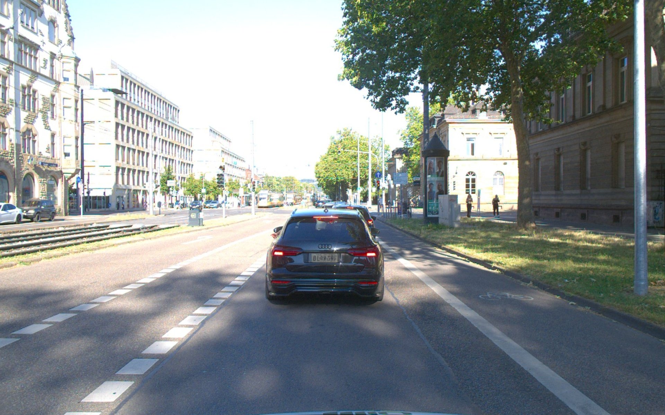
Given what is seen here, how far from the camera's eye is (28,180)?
1985 inches

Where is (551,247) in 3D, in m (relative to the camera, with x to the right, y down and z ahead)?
(6.07, 1.18, 15.85)

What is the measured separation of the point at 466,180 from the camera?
2875 inches

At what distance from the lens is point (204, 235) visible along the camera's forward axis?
24.5m

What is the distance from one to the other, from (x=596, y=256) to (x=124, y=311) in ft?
34.6

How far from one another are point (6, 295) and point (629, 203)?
83.3 ft

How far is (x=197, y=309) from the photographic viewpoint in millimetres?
8168

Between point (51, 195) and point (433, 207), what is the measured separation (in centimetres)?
4023

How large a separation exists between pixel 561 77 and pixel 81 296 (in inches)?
1000

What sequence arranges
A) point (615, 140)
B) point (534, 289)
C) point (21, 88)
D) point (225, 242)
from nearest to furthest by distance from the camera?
point (534, 289), point (225, 242), point (615, 140), point (21, 88)

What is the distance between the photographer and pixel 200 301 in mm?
8858

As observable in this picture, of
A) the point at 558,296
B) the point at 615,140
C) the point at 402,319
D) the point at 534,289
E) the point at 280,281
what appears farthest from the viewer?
the point at 615,140

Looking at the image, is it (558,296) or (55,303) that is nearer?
(55,303)

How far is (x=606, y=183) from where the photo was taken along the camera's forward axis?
28015 millimetres

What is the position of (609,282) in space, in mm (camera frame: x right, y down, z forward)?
(4640, 1270, 9549)

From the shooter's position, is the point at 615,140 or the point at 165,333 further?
the point at 615,140

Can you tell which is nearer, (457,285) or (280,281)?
(280,281)

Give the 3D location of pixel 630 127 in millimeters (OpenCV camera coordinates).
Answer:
(13477, -3387, 25764)

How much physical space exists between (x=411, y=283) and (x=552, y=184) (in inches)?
1049

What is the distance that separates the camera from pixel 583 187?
3089cm

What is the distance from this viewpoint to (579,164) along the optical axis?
31.1 meters

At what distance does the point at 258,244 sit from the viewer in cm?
2014

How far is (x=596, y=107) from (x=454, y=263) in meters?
18.7
